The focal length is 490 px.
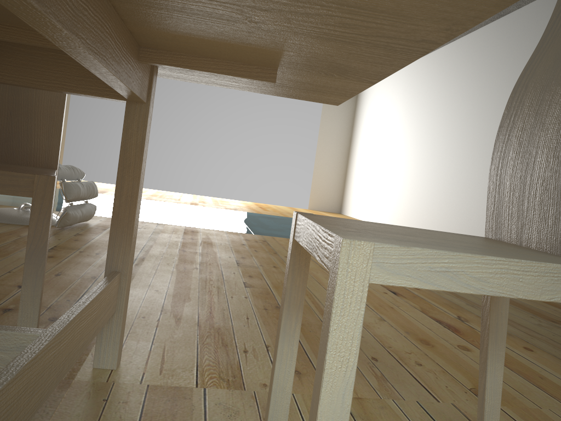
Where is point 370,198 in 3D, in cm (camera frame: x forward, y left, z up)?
(800, -149, -4)

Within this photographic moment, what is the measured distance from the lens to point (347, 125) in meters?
9.46

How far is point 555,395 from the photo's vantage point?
1.37m

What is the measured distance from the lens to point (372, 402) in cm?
116

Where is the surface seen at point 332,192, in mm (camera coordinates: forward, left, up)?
(9484, -1022, 63)

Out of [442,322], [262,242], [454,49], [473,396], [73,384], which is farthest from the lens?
[454,49]

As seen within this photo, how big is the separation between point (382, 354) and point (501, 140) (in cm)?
83

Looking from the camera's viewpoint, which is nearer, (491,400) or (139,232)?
(491,400)

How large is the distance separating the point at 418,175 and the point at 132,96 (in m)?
5.76

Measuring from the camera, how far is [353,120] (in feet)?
31.1

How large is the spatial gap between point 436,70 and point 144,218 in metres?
4.20

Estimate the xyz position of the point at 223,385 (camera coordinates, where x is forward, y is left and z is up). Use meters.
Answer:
(1.14, 0.13, -0.45)

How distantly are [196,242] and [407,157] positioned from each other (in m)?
4.29

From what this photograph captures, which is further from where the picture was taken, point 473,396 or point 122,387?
point 473,396

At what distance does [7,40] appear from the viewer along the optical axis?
935mm

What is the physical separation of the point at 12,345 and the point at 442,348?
4.57 feet

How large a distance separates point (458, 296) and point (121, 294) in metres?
2.05

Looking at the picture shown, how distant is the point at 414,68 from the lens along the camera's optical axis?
6947 millimetres

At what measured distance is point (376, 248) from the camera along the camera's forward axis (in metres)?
0.58

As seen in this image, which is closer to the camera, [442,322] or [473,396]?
[473,396]

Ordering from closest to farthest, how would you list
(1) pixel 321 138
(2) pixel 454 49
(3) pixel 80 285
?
(3) pixel 80 285
(2) pixel 454 49
(1) pixel 321 138

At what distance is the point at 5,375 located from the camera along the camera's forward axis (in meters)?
0.55

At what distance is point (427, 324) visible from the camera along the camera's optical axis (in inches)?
76.9
